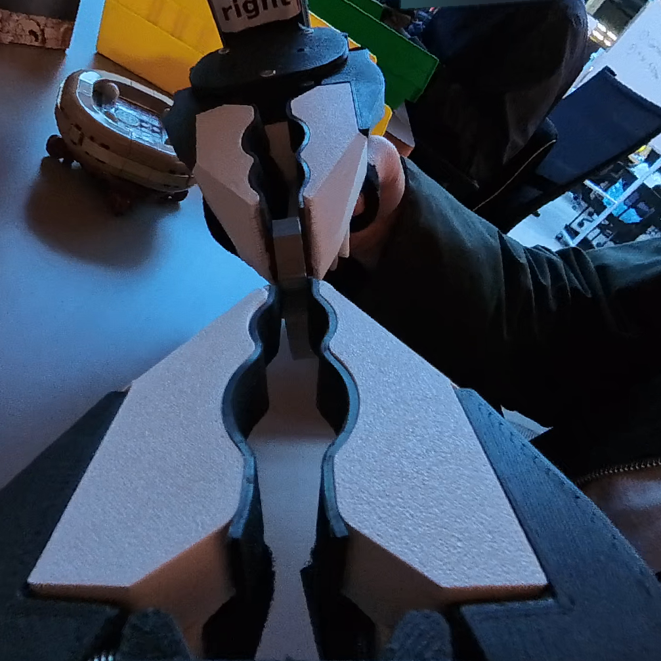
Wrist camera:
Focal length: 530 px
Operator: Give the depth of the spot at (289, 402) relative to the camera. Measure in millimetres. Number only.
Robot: 311
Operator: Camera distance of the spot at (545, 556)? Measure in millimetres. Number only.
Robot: 69
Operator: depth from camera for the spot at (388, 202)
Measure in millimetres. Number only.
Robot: 295
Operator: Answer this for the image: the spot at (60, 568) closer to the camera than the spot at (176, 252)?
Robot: Yes.
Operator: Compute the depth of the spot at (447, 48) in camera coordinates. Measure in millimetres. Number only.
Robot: 1062
